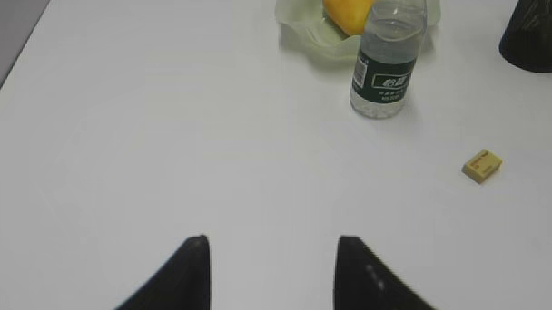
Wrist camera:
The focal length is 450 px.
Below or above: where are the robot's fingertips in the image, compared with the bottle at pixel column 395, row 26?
Below.

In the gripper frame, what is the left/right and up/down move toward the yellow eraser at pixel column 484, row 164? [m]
Right by 0.209 meters / down by 0.092 meters.

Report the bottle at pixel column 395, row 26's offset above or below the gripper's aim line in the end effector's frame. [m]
Up by 0.033 meters.

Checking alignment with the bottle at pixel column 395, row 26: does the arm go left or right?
Right.

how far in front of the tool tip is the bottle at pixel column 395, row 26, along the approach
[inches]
12.8 inches.

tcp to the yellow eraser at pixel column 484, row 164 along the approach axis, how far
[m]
0.300 meters.

